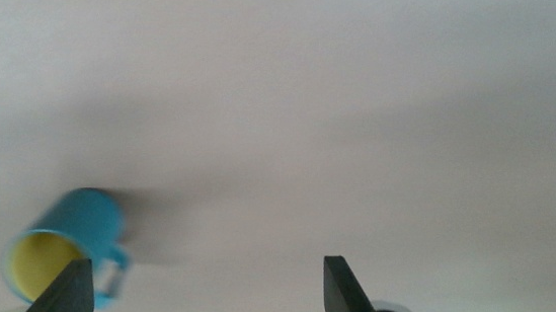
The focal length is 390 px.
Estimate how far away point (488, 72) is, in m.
0.39
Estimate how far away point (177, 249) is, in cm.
44.5
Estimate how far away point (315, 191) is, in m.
0.43
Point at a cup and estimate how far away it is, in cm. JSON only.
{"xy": [82, 227], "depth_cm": 36.4}
